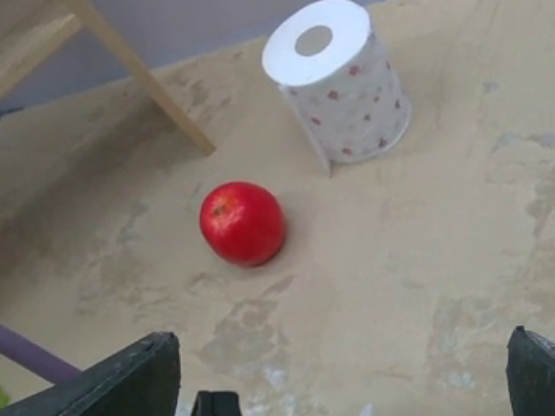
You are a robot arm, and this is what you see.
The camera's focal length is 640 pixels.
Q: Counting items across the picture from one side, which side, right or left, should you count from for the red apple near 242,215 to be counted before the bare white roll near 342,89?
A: Left
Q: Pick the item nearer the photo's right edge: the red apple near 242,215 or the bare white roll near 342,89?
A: The bare white roll
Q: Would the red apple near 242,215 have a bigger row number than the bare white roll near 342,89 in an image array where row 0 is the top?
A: Yes
